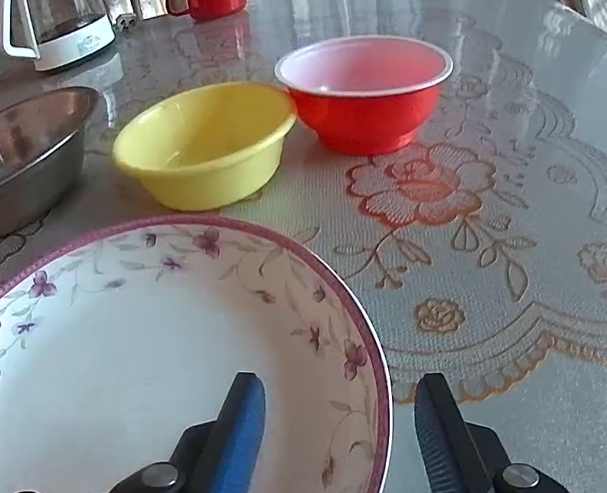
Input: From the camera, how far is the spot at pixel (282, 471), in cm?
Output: 14.9 cm.
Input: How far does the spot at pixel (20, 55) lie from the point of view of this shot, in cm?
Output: 54.9 cm.
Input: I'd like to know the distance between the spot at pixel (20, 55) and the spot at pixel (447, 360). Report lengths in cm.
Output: 67.4 cm.
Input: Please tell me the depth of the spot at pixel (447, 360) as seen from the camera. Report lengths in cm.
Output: 18.0 cm.
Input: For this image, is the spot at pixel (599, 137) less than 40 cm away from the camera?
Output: Yes.
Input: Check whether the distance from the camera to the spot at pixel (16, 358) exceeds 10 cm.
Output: Yes.
